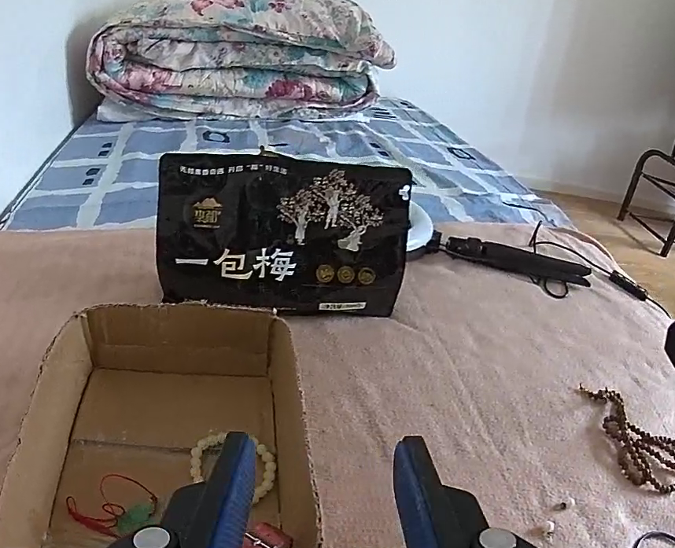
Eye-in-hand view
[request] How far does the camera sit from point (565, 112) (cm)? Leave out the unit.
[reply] 186.7
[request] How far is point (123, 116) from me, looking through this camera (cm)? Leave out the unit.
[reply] 103.4
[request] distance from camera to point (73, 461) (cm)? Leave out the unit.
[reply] 28.5
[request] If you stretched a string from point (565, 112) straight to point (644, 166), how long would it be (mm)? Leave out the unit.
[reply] 473
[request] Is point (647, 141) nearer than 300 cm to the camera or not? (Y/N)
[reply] Y
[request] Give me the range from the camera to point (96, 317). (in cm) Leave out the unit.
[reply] 34.5
